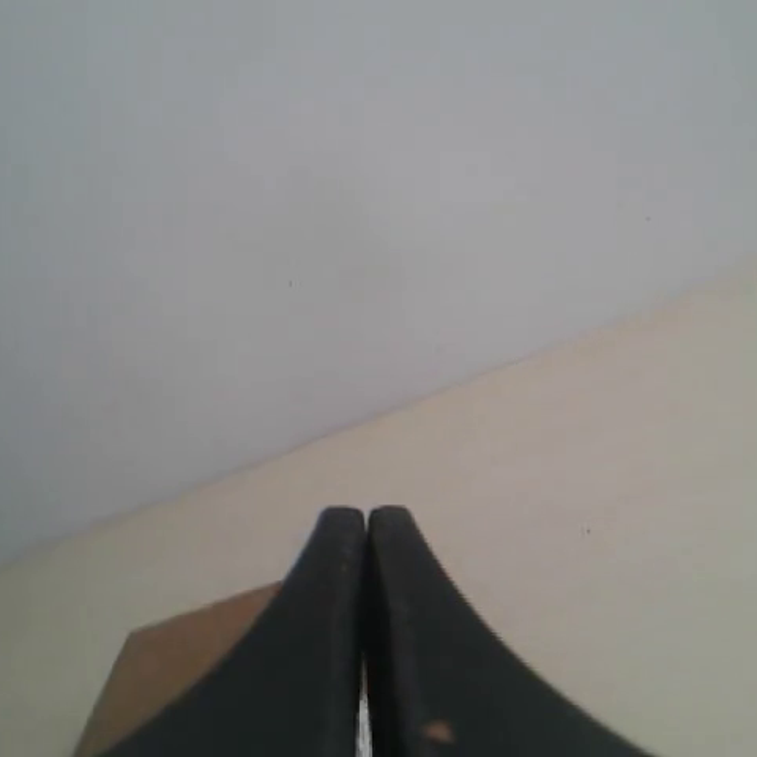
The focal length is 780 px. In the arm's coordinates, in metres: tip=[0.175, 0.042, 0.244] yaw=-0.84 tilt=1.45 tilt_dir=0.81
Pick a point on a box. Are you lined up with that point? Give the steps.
Box: pixel (177, 664)
Where the gripper would land if lowered straight down: below the picture
Error right in the picture ~ -0.205 m
Error up in the picture ~ 0.188 m
Picture right, in the arm's axes = (cos(yaw), sin(yaw)) = (cos(-0.84), sin(-0.84)) = (0.667, -0.745)
Picture up, in the arm's axes = (-sin(yaw), cos(yaw)) = (0.745, 0.667)
Move = error right * picture right + error up * picture up = -0.205 * (0.667, -0.745) + 0.188 * (0.745, 0.667) = (0.003, 0.278) m
Target = tip + move = (0.175, 0.042) + (0.003, 0.278) = (0.178, 0.320) m
Length of the move = sqrt(0.003**2 + 0.278**2) = 0.278 m
Lined up (within 0.02 m)? 0.278 >= 0.02, so no
